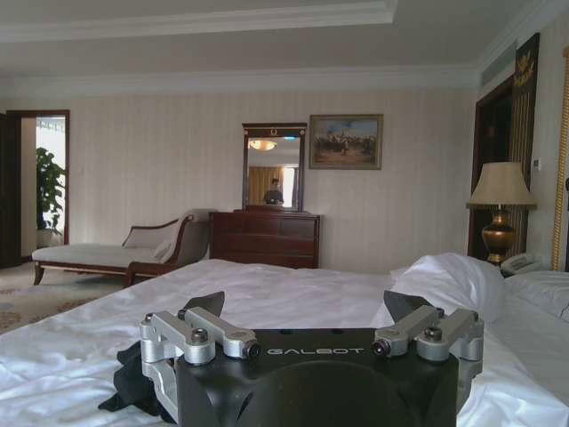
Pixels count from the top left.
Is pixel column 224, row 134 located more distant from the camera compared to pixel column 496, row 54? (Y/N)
Y.
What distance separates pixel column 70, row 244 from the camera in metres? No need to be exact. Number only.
4.5
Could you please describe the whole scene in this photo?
The photo shows a bedroom with a bed covered in rumpled white bedding, and a robot gripper in the foreground. Against the far wall are a chaise longue and a wooden chest of drawers with a mirror above it, next to a framed painting. A lamp and a telephone stand beside the bed on the right, and a leafy plant can be seen through a doorway on the left.
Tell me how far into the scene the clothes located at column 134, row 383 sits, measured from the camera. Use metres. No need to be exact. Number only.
0.7
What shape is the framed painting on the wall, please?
Rectangular
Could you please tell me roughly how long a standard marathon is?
About 42.2 kilometres
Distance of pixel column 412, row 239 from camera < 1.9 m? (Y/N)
N.
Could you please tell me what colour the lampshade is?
The lampshade is beige.
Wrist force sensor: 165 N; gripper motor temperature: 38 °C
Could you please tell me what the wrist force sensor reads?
165 N
